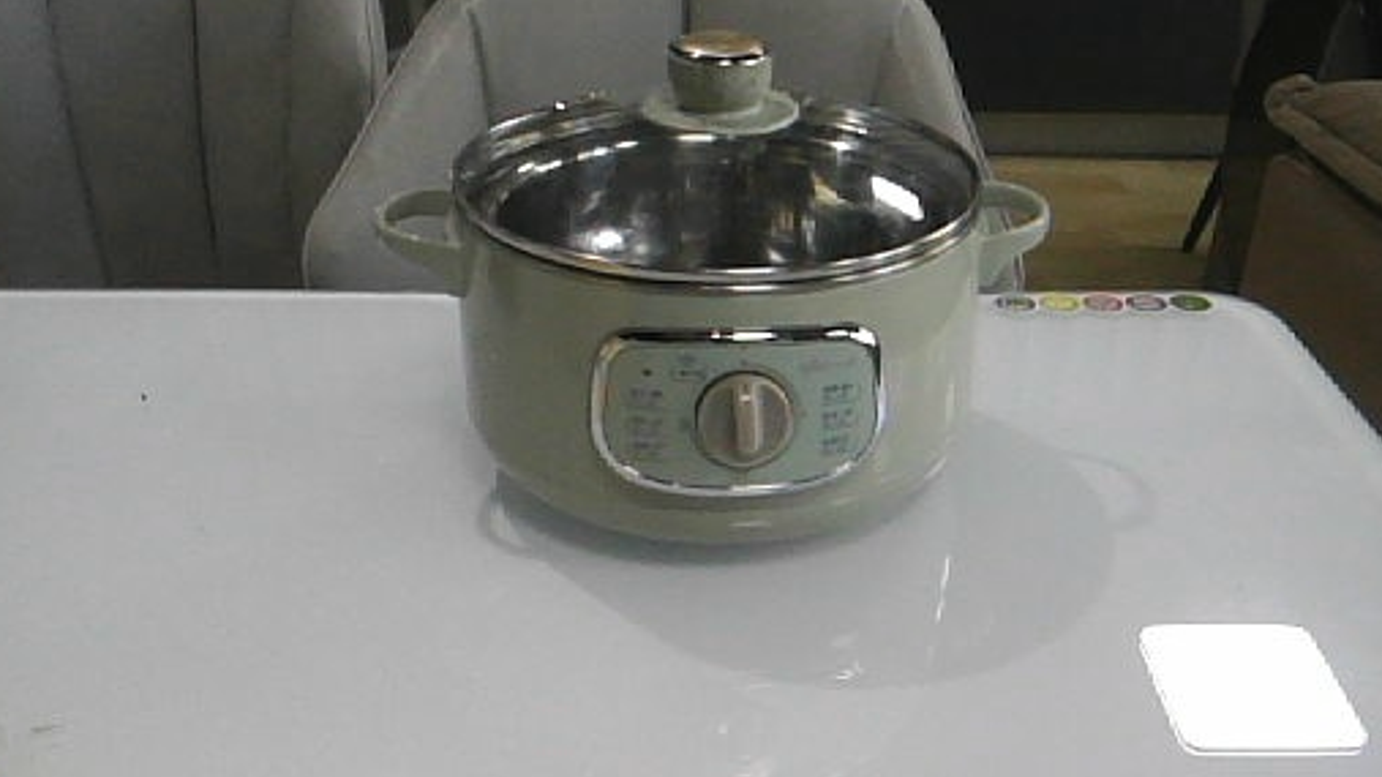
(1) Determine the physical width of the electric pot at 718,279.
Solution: 25.0cm
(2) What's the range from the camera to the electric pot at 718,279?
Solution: 51.8cm
